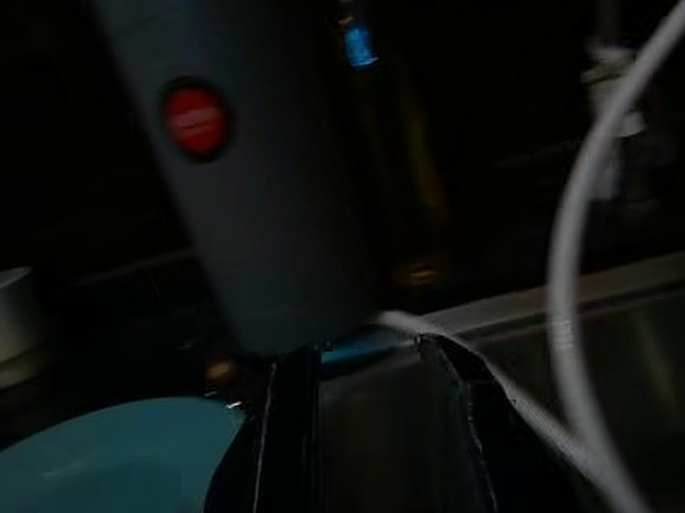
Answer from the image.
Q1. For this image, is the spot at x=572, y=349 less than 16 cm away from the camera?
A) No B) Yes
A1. A) No

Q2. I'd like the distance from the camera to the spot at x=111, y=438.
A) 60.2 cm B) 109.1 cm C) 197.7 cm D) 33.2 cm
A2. D) 33.2 cm

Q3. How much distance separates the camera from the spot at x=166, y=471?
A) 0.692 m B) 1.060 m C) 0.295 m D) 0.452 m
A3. C) 0.295 m

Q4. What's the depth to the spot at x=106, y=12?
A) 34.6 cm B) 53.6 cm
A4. A) 34.6 cm

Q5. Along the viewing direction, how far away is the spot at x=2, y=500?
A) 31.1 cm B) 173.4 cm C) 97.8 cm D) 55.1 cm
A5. A) 31.1 cm

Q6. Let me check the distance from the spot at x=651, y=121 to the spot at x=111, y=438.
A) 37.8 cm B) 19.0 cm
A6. A) 37.8 cm

